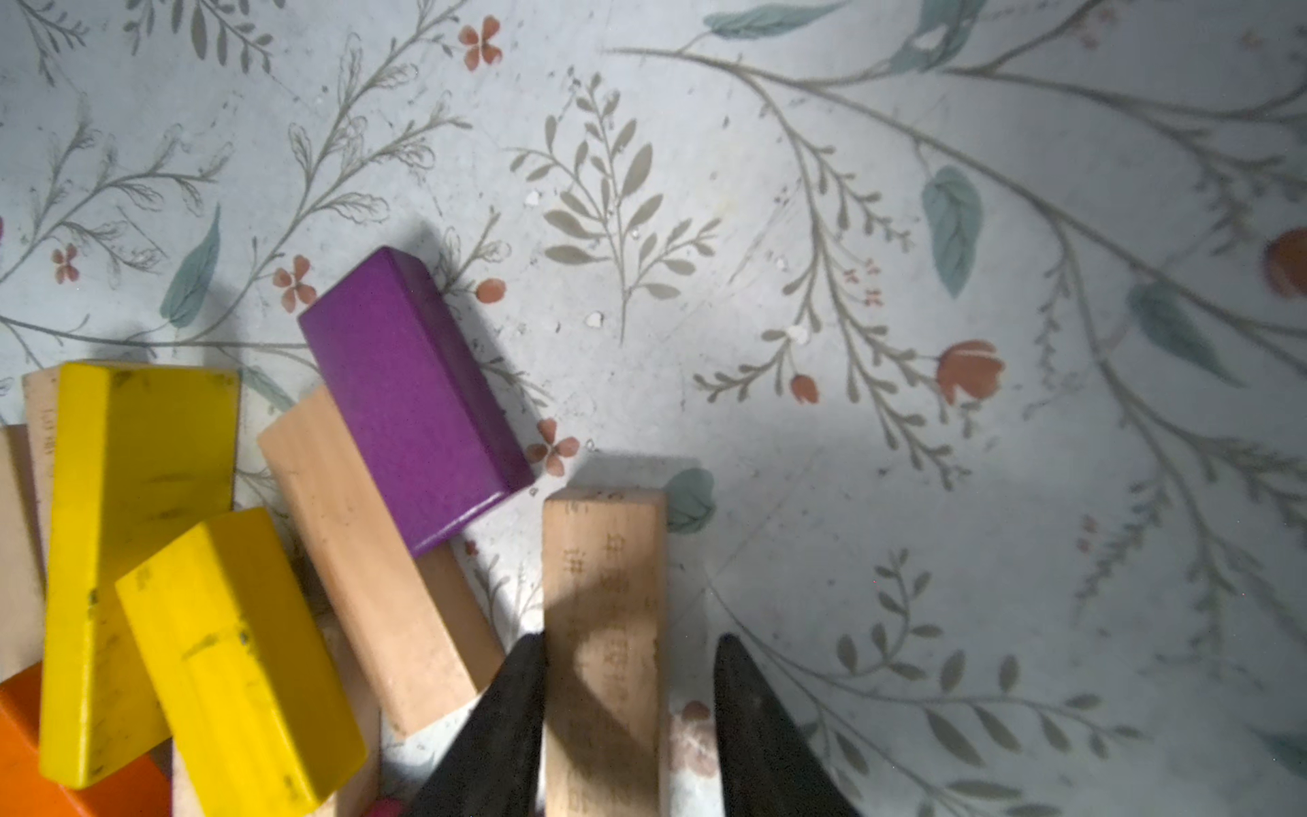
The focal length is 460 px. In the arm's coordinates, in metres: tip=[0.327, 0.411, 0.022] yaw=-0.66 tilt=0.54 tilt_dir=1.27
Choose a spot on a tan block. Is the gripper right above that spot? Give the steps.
Tan block: pixel (606, 551)
Spot straight below the gripper: (635, 662)
Gap right in the picture ≈ -0.004 m
Gap up in the picture ≈ 0.023 m
Picture right, in the arm's axes = (cos(yaw), sin(yaw)) = (cos(-0.66), sin(-0.66)) = (0.790, -0.613)
Picture up, in the arm's axes = (-sin(yaw), cos(yaw)) = (0.613, 0.790)
Move = gap right × picture right + gap up × picture up = -0.004 × (0.790, -0.613) + 0.023 × (0.613, 0.790) = (0.011, 0.021) m
New position = tip + move = (0.327, 0.411) + (0.011, 0.021) = (0.338, 0.432) m
Length of the move = √(0.011² + 0.021²) = 0.024 m
Lined up (within 0.02 m)? 0.024 ≥ 0.02, so no
